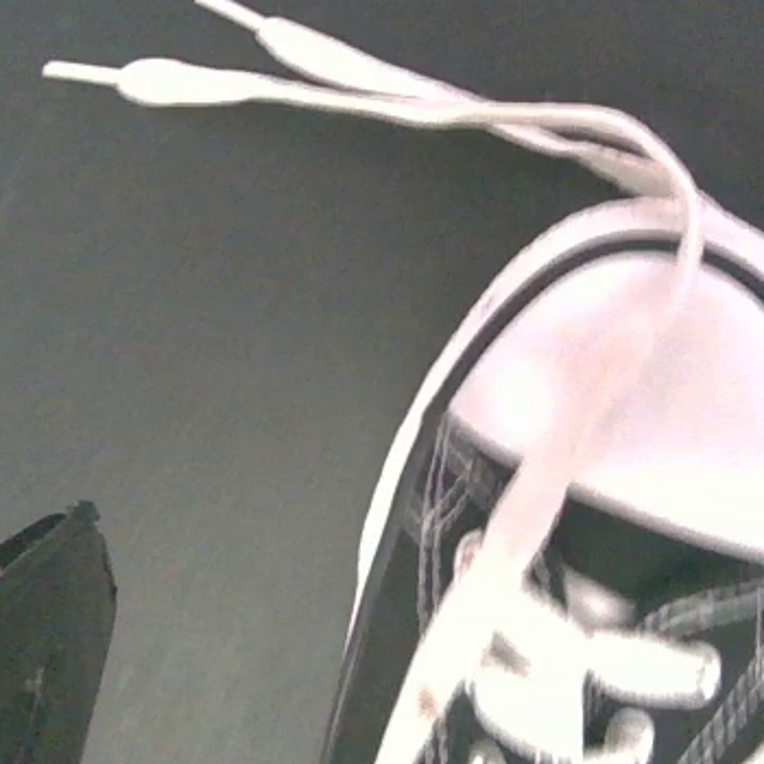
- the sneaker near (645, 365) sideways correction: 1.4 inches to the right
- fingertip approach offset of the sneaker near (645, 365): 2.1 inches
